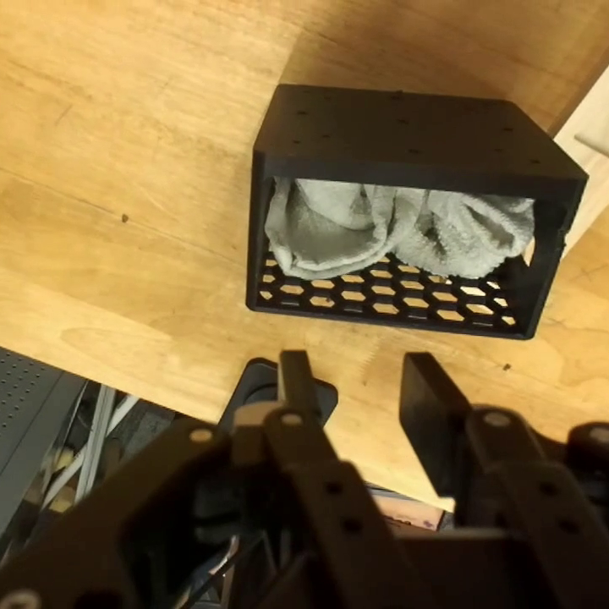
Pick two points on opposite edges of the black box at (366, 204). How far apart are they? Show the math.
Physical size ~ 13.0 cm
Edges: (251, 193), (570, 225)
Apparent size = sqrt((570 - 251)**2 + (225 - 193)**2) = 321 px
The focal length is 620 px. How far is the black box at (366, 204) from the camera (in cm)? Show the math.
Distance = focal length * physical size / apparent size = 620 * 13.0 / 321 = 25.1 cm
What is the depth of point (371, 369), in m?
0.468
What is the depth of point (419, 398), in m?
0.154
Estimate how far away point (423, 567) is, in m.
0.088
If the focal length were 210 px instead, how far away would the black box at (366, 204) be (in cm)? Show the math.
Distance = focal length * physical size / apparent size = 210 * 13.0 / 321 = 8.5 cm
